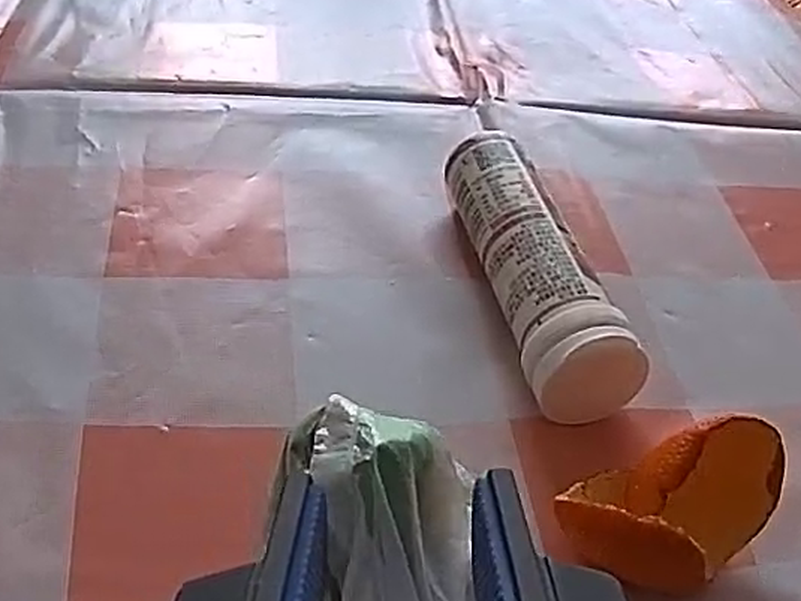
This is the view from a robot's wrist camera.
[request] Suppose the white tube is pushed on its left side, camera view. Does it slide toward the orange peel?
A) yes B) no
[reply] A
[request] A robot computes the horizontal offset from the orange peel to the white tube in image pixels, with x increasing rightward. Is that offset positive or negative?
A) positive B) negative
[reply] B
[request] In OpenGL-style texture coordinates with v = 0 at the bottom of the image, which has the smaller v, the white tube or the orange peel?
A) the orange peel B) the white tube
[reply] A
